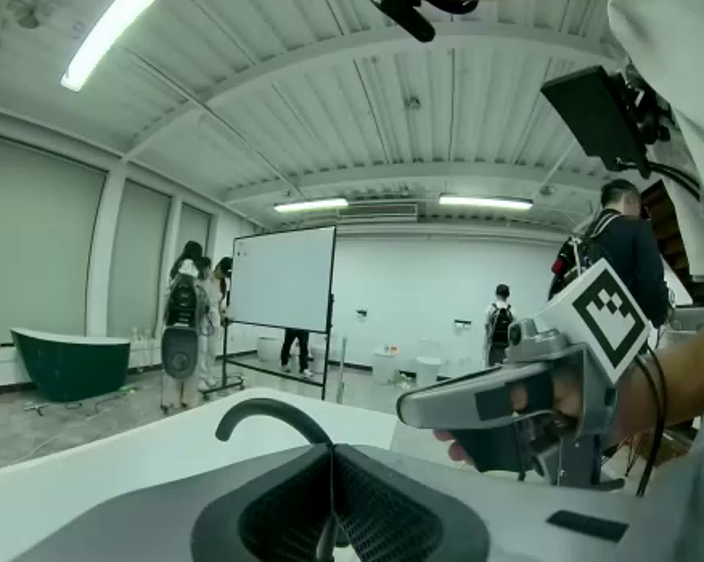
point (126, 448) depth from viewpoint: 2 feet
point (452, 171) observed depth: 12 feet
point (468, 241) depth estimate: 17 feet
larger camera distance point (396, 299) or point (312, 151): point (396, 299)
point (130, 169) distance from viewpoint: 10 feet
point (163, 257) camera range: 13 feet
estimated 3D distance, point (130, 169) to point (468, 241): 21 feet
